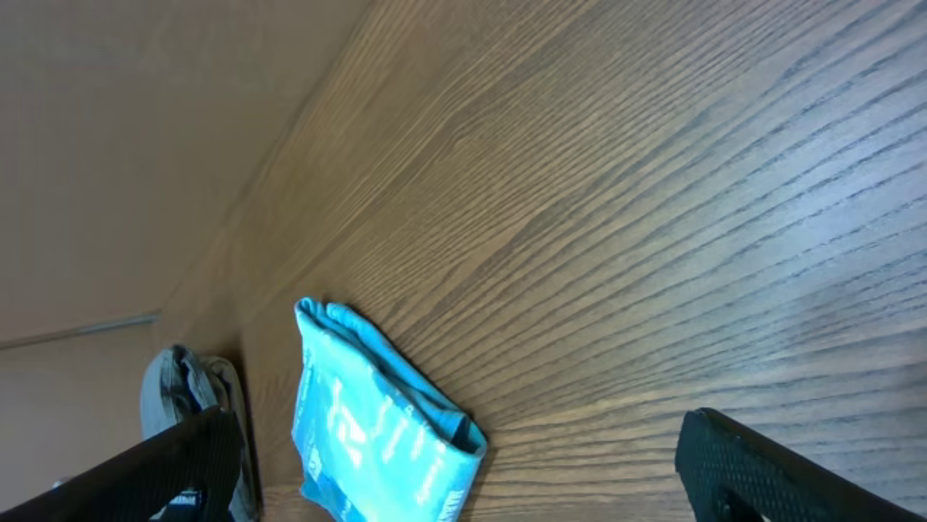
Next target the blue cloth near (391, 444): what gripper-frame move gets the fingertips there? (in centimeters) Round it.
left by 5 cm, down by 21 cm and forward by 20 cm
